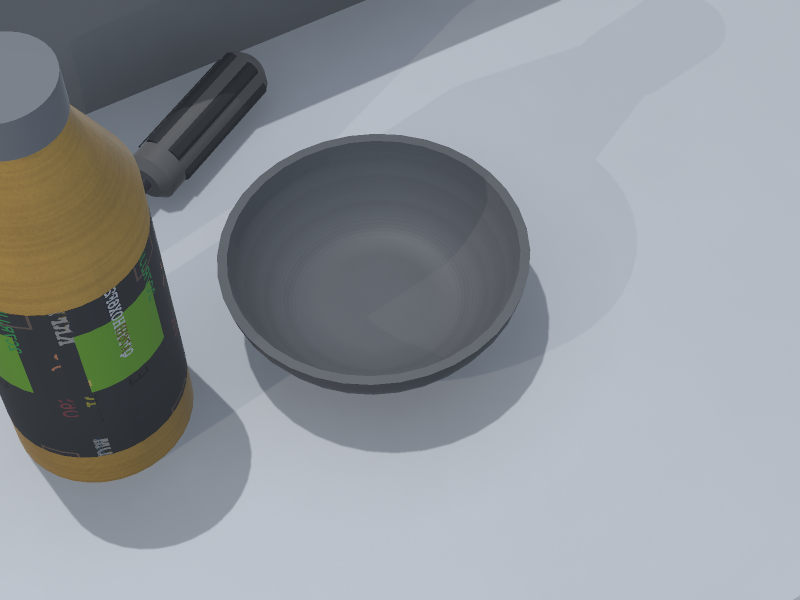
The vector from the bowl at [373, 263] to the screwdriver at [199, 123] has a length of 77 millimetres.
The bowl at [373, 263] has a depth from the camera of 537 millimetres.
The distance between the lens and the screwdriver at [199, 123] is 555 millimetres.
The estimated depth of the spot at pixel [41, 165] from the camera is 403 millimetres.
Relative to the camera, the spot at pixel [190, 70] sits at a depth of 593 millimetres.
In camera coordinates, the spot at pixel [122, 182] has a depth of 424 millimetres.
